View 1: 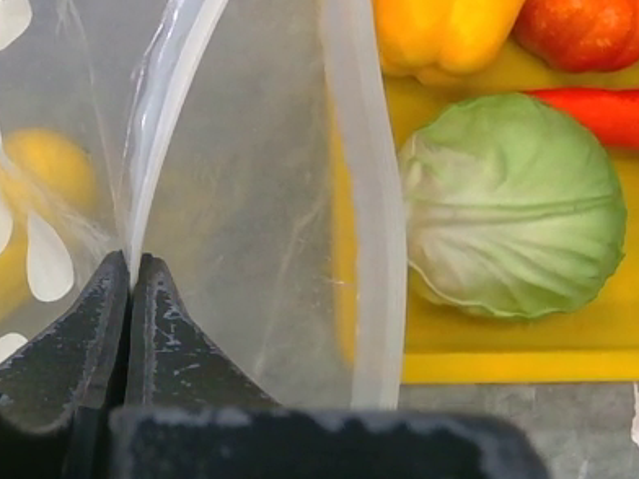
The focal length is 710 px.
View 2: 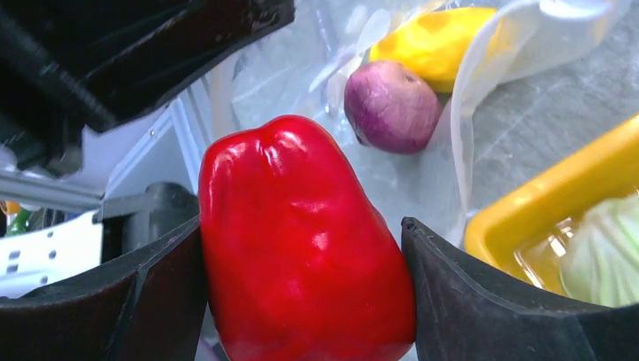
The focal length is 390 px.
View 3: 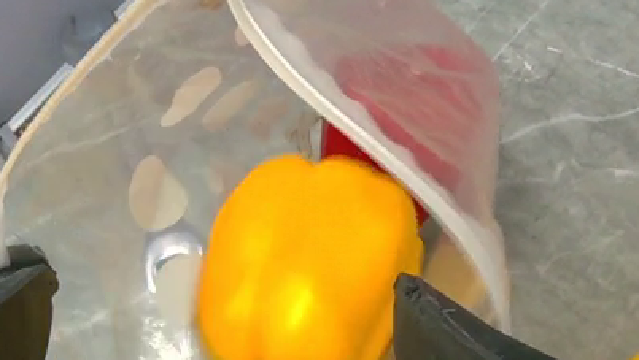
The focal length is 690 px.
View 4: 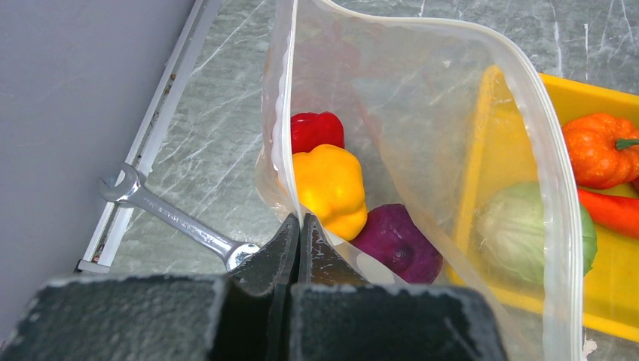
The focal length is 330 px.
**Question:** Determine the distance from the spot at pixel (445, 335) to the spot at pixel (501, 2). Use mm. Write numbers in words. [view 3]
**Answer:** Three hundred thirty-three millimetres.

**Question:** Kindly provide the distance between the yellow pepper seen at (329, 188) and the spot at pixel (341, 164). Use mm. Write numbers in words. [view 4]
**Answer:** Twenty-four millimetres.

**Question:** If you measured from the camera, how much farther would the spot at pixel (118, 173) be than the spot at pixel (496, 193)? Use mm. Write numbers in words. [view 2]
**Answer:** Three hundred thirty-two millimetres.

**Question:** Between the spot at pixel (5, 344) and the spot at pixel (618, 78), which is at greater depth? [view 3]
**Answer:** The spot at pixel (618, 78).

